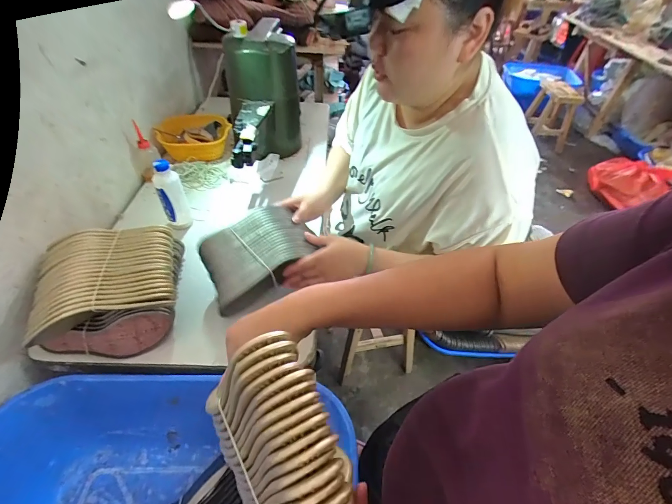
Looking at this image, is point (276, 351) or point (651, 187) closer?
point (276, 351)

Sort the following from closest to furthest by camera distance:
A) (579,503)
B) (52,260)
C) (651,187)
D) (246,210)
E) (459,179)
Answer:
(579,503)
(459,179)
(52,260)
(246,210)
(651,187)

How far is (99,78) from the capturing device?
2.593 ft

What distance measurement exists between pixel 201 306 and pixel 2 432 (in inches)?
17.95

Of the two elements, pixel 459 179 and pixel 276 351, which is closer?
pixel 276 351

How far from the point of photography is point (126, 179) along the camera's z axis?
2.980ft

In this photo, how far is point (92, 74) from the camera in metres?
0.762

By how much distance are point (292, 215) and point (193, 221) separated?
0.325 m

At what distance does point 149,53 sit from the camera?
101.0 centimetres

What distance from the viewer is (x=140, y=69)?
38.62 inches

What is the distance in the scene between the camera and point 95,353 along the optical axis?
586mm

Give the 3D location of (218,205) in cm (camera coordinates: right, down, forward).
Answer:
(-33.0, -13.2, 91.9)

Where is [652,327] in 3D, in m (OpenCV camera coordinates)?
(0.158, 0.037, 0.163)

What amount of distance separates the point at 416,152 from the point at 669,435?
0.522 meters

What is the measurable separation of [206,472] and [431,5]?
81.5cm

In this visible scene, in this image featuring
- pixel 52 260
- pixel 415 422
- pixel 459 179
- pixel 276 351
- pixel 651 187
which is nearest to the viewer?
pixel 276 351

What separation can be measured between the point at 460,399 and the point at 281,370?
6.66 inches

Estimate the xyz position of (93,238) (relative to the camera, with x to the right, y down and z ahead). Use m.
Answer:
(-0.466, -0.025, 0.628)

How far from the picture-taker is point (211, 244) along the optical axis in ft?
2.111

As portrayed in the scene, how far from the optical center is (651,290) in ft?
0.589

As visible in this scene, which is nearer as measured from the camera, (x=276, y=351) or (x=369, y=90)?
(x=276, y=351)

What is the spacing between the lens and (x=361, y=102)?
0.710 meters

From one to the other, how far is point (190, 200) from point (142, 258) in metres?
0.353
